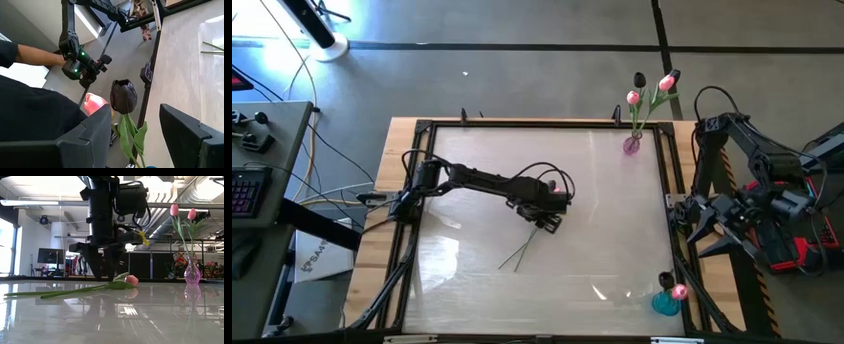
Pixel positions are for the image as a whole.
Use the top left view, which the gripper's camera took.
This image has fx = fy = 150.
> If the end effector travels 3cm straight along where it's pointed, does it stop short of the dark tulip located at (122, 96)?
yes
